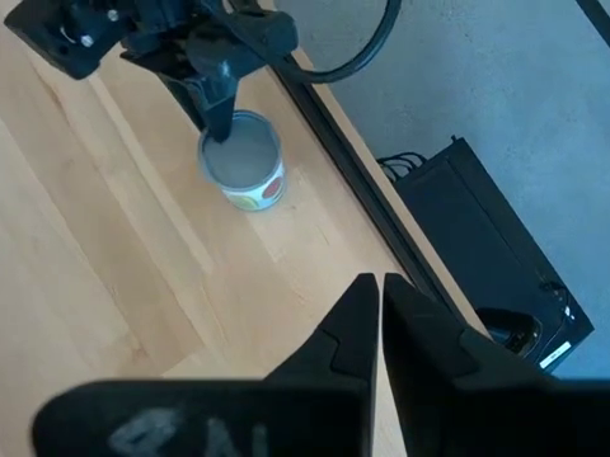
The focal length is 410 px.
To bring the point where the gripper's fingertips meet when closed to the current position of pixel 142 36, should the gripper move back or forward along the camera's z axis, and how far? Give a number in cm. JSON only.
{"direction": "forward", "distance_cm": 14.8}

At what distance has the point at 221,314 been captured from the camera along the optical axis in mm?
390

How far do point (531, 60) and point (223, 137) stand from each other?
143.0 cm

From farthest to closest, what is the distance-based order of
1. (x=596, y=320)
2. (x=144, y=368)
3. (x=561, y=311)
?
(x=596, y=320)
(x=561, y=311)
(x=144, y=368)

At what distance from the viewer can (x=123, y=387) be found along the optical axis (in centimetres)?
3.5

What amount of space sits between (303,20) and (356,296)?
1421 millimetres

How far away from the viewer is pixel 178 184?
401 millimetres

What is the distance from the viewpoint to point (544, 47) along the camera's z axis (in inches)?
53.73

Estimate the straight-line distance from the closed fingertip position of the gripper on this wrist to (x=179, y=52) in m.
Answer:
0.218

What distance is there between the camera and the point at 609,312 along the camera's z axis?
1.284 metres

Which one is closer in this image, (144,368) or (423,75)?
(144,368)

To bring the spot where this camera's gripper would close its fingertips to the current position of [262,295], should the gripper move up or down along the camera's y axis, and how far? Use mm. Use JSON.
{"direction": "down", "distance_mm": 45}

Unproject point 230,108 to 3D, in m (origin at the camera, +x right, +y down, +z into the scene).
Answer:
(-0.054, -0.089, 0.308)

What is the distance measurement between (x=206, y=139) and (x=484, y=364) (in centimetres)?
29.8

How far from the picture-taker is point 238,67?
21.9 cm

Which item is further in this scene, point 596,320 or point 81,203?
point 596,320

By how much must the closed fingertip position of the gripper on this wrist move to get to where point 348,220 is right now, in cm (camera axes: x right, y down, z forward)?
(2.6, -2.6, 29.4)

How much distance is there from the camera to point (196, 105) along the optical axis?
29.6 centimetres

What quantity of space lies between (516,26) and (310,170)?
53.82 inches

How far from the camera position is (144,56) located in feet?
0.909

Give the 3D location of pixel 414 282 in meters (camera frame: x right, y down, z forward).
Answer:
(0.106, 0.052, 0.390)

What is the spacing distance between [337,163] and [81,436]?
0.373 meters

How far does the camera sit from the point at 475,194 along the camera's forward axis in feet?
2.568

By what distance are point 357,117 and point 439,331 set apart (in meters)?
1.296

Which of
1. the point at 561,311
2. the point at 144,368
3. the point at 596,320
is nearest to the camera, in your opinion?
the point at 144,368

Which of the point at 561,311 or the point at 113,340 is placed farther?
the point at 561,311

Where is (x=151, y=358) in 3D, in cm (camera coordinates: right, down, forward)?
(-13.9, 11.9, 38.4)
